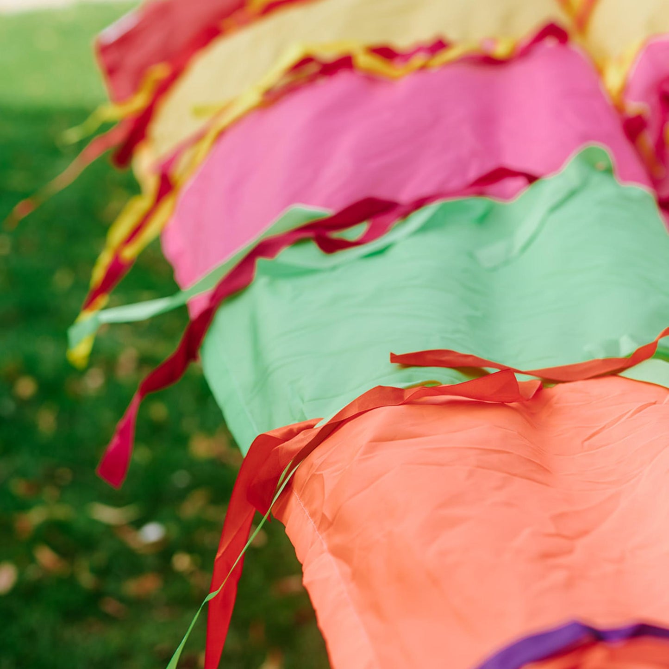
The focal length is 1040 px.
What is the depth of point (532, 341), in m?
0.71
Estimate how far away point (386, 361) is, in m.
0.68
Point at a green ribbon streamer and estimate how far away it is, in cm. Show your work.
Pixel: (196, 288)
Endpoints: (70, 344), (324, 210)
Apparent span = √((324 - 70)² + (344 - 210)²) = 287 px
True span ≈ 22.0 cm
Distance = focal length × true span / apparent span = 1040 × 22.0 / 287 = 79.7 cm
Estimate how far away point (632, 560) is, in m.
0.57
